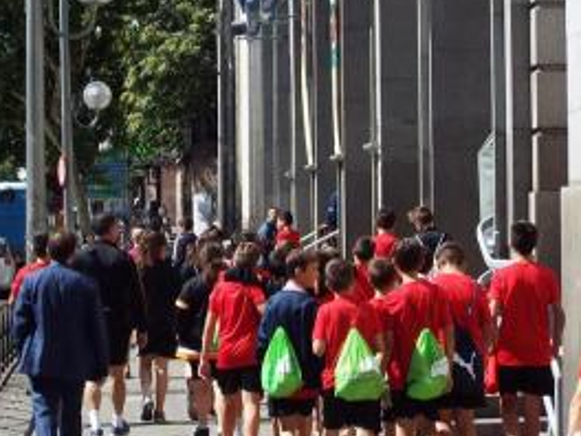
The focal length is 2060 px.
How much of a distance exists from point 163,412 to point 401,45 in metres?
9.12

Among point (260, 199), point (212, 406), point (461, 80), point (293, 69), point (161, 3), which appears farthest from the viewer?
point (161, 3)

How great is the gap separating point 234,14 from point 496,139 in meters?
27.8

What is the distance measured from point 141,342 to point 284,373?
4.98 metres

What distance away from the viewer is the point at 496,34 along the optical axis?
20921 millimetres

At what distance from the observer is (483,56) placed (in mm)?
24889

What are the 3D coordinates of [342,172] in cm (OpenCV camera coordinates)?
(77, -67, 3090)

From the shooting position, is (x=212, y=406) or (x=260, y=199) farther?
(x=260, y=199)

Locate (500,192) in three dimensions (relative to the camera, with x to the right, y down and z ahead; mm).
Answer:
(2003, -242, 19821)

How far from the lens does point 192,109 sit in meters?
66.5

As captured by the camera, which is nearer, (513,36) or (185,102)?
(513,36)

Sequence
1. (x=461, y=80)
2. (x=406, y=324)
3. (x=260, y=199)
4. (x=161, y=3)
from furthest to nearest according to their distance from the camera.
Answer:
1. (x=161, y=3)
2. (x=260, y=199)
3. (x=461, y=80)
4. (x=406, y=324)

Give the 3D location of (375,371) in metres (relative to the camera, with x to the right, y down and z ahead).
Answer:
(0.51, 0.93, 12.59)

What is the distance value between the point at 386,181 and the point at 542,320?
14.1 meters

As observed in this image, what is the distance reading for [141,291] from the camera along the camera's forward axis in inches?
672

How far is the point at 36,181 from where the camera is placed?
26.2 metres

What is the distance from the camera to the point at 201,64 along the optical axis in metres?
64.8

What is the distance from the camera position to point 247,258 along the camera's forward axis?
15.3 m

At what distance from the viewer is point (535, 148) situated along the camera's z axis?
18.5 metres

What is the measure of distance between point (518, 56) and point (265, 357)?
22.0 ft

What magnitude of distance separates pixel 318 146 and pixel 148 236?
58.7 ft

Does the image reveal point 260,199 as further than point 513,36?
Yes

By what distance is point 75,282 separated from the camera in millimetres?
13351
